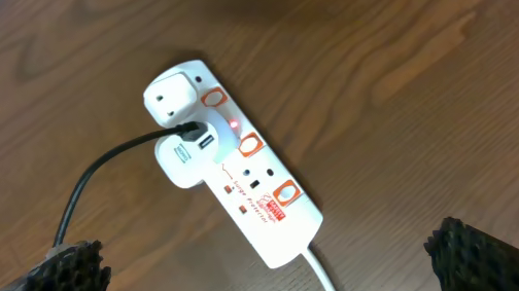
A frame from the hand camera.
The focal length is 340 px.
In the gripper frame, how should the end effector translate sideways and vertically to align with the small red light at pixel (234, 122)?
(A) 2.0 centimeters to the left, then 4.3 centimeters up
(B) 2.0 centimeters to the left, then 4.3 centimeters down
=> B
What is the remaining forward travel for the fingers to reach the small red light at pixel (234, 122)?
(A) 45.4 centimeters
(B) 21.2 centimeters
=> B
